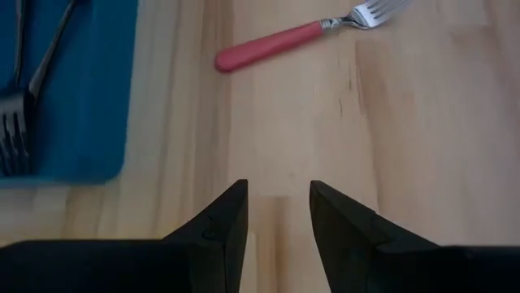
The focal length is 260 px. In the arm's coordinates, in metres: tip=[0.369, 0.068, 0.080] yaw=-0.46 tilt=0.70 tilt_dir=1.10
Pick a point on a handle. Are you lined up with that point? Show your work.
Handle: at (240, 55)
Going straight down, the gripper lands at: (276, 216)
Error right in the picture ≈ -0.028 m
Error up in the picture ≈ 0.130 m
Picture right, in the arm's axes = (cos(yaw), sin(yaw)) = (cos(-0.46), sin(-0.46)) = (0.896, -0.444)
Picture up, in the arm's axes = (-sin(yaw), cos(yaw)) = (0.444, 0.896)
Move = error right × picture right + error up × picture up = -0.028 × (0.896, -0.444) + 0.130 × (0.444, 0.896) = (0.033, 0.129) m
Goal = tip + move = (0.369, 0.068) + (0.033, 0.129) = (0.402, 0.197) m
Length of the move = √(0.033² + 0.129²) = 0.133 m
Lined up (within 0.02 m)? 0.133 ≥ 0.02, so no
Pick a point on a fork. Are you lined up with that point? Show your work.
Fork: at (370, 13)
Going straight down, the gripper lands at: (276, 216)
Error right in the picture ≈ 0.092 m
Error up in the picture ≈ 0.183 m
Picture right, in the arm's axes = (cos(yaw), sin(yaw)) = (cos(-0.46), sin(-0.46)) = (0.896, -0.444)
Picture up, in the arm's axes = (-sin(yaw), cos(yaw)) = (0.444, 0.896)
Move = error right × picture right + error up × picture up = 0.092 × (0.896, -0.444) + 0.183 × (0.444, 0.896) = (0.164, 0.123) m
Goal = tip + move = (0.369, 0.068) + (0.164, 0.123) = (0.533, 0.191) m
Length of the move = √(0.164² + 0.123²) = 0.205 m
Lined up (within 0.02 m)? 0.205 ≥ 0.02, so no
